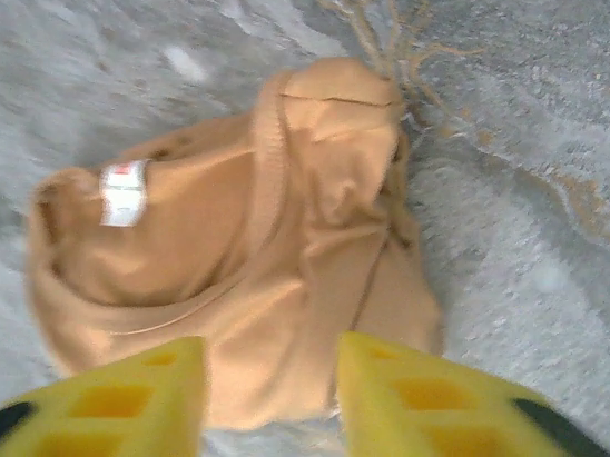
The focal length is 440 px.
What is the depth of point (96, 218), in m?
0.232
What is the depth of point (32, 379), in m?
0.344
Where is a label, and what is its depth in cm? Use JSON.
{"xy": [125, 194], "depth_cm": 20.1}
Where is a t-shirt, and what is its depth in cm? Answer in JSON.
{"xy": [288, 245], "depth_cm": 16.7}
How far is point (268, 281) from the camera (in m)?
0.166
